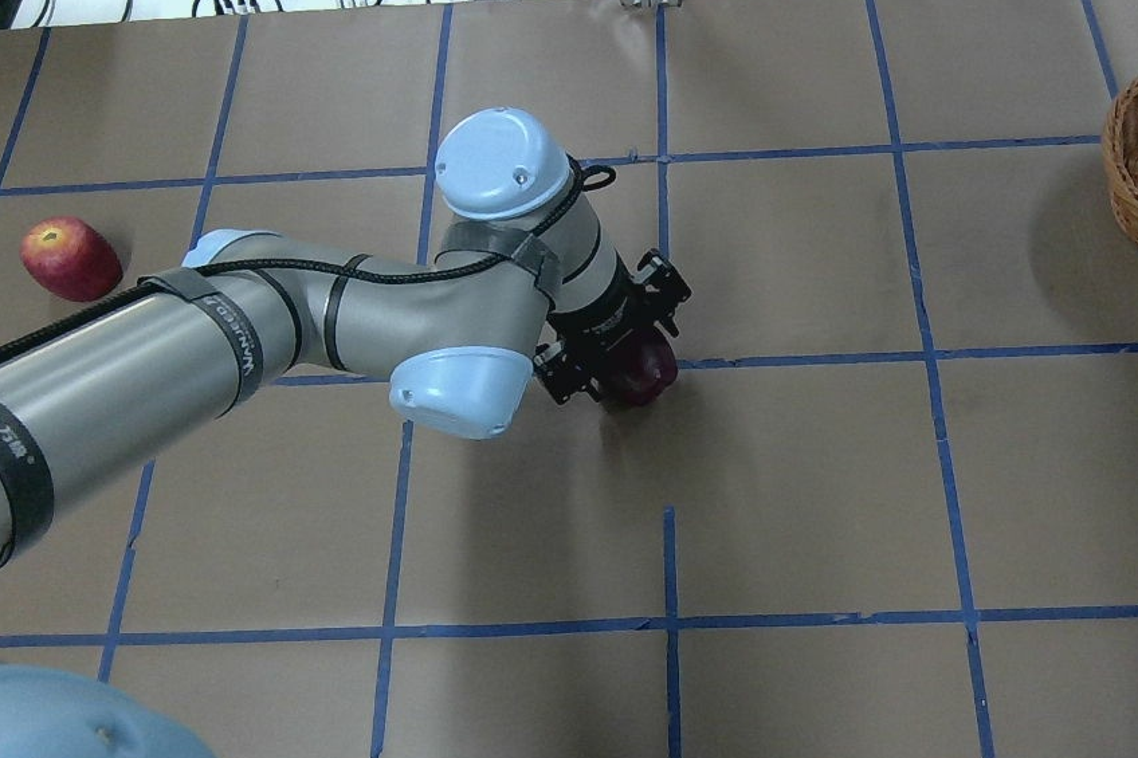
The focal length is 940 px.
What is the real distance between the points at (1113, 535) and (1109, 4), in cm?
60.7
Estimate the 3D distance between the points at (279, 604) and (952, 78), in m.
0.846
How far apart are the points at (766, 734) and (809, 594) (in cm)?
11.8
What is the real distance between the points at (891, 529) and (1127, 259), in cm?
36.6
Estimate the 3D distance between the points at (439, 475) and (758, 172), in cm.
44.4
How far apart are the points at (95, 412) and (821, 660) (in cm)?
56.9
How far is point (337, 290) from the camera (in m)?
0.559
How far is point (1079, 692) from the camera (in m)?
0.745
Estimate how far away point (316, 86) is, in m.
1.047
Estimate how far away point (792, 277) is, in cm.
91.5
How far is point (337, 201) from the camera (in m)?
0.985
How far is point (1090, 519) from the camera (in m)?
0.804
